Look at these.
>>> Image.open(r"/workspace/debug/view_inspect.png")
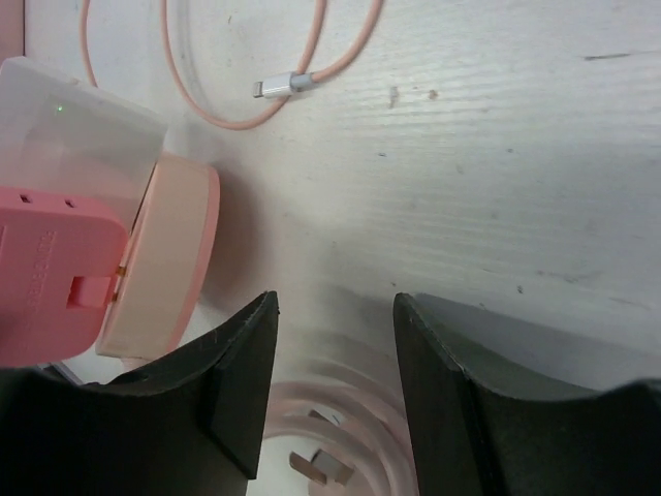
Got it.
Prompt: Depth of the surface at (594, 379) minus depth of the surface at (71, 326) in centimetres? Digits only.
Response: -3.4

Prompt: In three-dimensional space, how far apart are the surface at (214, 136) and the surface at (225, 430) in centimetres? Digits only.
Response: 16.7

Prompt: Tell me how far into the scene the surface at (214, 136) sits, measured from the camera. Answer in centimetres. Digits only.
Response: 21.1

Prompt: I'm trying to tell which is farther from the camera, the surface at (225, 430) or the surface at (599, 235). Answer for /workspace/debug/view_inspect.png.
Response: surface at (599, 235)

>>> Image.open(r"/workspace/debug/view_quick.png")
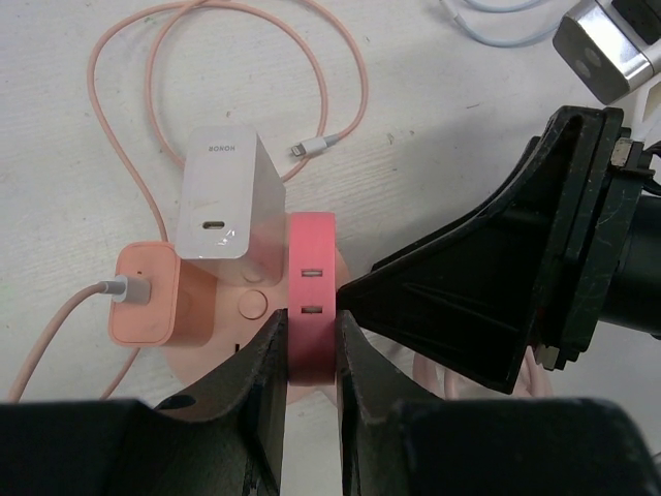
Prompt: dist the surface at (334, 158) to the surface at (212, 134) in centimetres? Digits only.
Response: 12.9

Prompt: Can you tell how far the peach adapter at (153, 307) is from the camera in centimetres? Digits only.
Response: 15.3

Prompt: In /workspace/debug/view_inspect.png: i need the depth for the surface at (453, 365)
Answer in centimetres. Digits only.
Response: 8.2

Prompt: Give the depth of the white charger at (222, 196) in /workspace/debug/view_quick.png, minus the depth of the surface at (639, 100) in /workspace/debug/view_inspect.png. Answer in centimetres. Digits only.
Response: 3.1

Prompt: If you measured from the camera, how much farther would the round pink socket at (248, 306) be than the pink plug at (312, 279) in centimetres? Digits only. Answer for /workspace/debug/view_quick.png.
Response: 4.8

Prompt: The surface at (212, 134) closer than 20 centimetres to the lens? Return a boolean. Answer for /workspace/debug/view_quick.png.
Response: True

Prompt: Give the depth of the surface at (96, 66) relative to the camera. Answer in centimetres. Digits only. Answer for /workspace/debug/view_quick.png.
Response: 22.7

